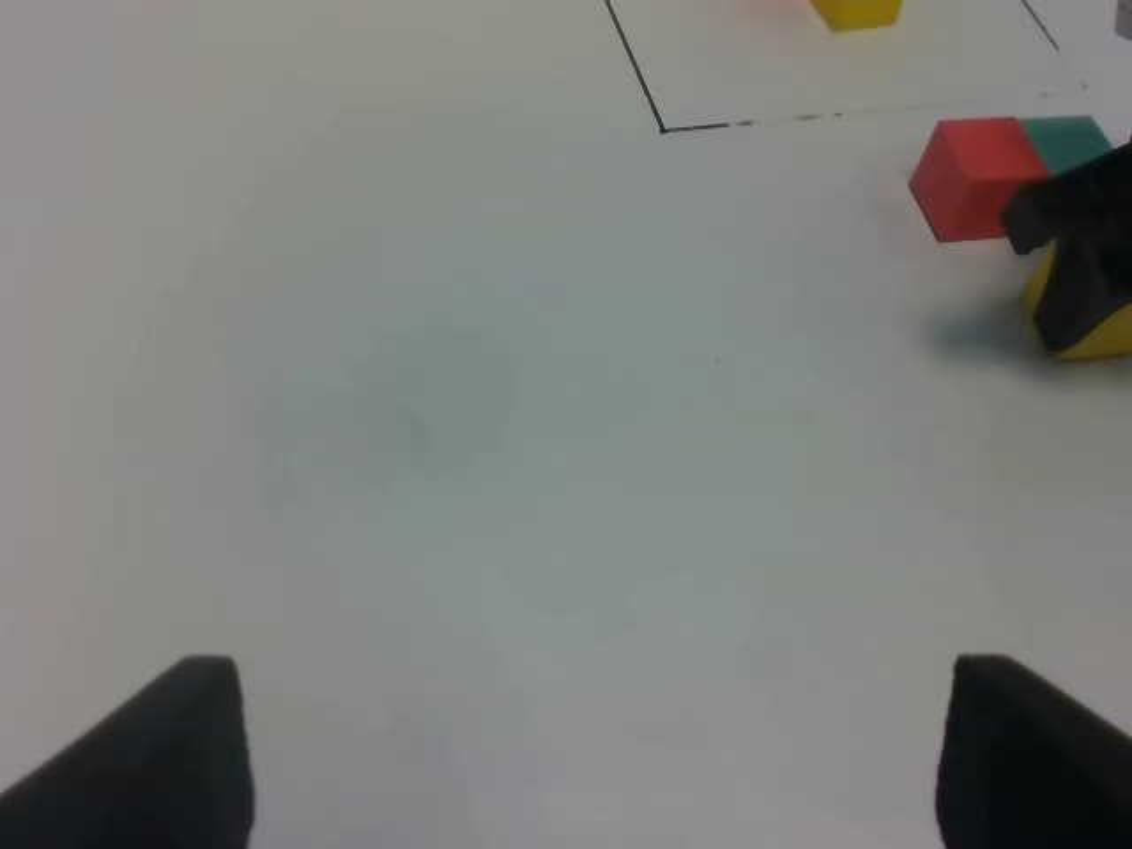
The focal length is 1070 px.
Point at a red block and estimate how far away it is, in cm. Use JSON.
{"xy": [977, 160], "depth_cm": 45.9}
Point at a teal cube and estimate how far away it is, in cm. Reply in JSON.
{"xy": [1067, 142], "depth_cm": 46.8}
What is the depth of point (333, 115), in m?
0.499
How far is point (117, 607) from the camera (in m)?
0.355
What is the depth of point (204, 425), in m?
0.399
